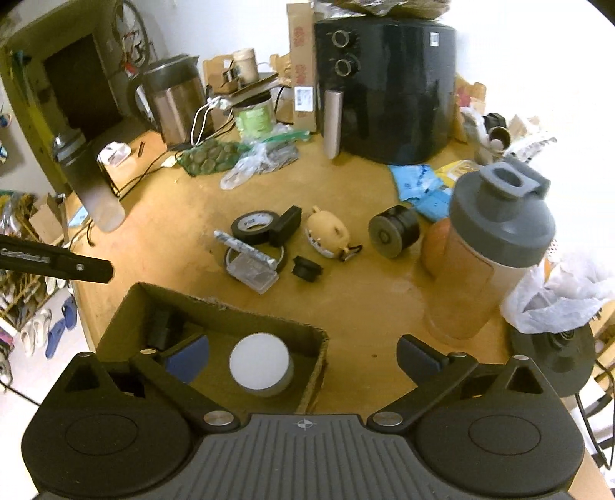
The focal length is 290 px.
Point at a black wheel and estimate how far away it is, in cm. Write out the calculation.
Location: (392, 231)
Edges: (385, 211), (405, 249)
Size in the image = √((405 - 385)² + (249 - 211)²) = 43 px
Physical size ≈ 5.3 cm
Distance = focal length × physical size / size in the image = 290 × 5.3 / 43 = 35.7 cm
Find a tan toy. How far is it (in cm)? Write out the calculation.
Location: (329, 233)
Edges: (315, 250), (343, 223)
Size in the image = √((343 - 315)² + (250 - 223)²) = 39 px
Physical size ≈ 5.1 cm
Distance = focal length × physical size / size in the image = 290 × 5.1 / 39 = 37.9 cm
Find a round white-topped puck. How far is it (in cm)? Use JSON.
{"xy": [260, 364], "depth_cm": 23.2}
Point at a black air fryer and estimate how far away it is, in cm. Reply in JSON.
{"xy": [388, 89], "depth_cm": 40.2}
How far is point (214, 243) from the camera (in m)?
0.43
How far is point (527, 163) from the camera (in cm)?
32.8
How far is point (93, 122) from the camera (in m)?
3.14
